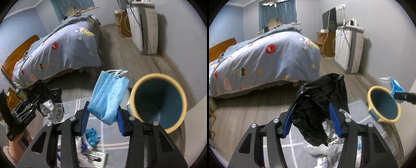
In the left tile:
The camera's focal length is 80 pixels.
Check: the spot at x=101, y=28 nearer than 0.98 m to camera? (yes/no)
No
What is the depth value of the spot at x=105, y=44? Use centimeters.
It's about 124.3 cm away.
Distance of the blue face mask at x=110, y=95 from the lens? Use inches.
About 4.4 in from the camera.
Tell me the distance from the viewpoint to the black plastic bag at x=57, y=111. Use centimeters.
About 18.6 cm from the camera.
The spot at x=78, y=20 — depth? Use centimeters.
The spot at x=78, y=20 sits about 59.3 cm away.
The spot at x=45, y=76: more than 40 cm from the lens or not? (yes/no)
Yes
